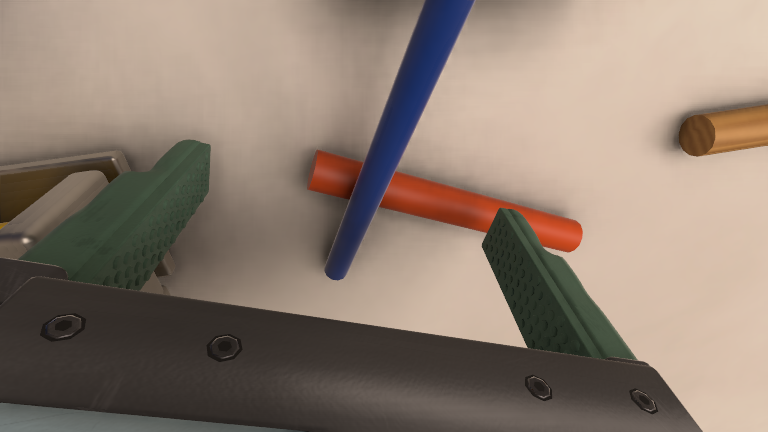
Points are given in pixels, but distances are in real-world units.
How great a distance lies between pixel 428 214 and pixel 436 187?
0.042 ft

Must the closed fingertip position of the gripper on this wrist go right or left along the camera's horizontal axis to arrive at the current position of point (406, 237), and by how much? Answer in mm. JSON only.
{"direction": "right", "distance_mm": 21}

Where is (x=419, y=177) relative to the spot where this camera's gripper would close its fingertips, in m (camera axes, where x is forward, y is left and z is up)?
(0.027, -0.026, 0.011)

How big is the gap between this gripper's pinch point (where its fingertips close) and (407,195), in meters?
0.028

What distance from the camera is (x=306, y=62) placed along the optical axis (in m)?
0.153

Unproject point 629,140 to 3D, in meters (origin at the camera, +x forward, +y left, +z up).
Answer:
(0.195, -0.123, 0.038)

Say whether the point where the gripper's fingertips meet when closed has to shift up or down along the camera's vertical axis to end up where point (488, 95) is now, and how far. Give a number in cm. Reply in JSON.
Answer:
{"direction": "up", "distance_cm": 4.7}

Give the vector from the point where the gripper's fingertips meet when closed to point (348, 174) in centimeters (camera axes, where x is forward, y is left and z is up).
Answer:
(1.0, 0.5, 1.1)

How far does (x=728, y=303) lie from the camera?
0.277 m

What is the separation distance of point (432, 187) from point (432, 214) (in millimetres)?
12

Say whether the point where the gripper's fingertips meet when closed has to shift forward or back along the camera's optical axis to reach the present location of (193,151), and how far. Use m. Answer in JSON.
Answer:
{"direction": "back", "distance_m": 0.023}

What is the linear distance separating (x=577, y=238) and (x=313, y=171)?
0.137 metres

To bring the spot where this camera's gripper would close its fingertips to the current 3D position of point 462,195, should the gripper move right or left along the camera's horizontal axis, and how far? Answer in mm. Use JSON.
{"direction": "right", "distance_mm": 46}

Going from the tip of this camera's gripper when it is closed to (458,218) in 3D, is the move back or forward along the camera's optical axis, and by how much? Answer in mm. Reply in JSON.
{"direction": "forward", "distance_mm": 29}

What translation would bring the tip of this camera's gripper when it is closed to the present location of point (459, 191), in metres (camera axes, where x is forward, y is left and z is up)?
(0.029, -0.045, 0.005)

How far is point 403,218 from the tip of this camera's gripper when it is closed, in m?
0.050

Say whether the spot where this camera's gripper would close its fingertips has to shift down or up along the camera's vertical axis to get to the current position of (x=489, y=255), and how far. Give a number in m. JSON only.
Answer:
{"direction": "down", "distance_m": 0.022}

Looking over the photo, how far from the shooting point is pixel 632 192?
0.696 ft

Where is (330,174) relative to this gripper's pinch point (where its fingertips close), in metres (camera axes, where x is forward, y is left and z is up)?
(0.008, 0.012, 0.011)

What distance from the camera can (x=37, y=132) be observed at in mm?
151
